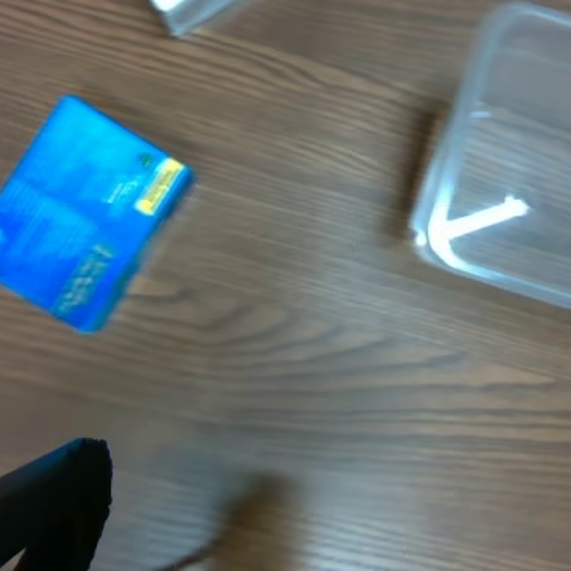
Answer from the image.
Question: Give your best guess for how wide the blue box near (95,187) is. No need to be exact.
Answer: 3 in

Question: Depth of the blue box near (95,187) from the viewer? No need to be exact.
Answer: 11 in

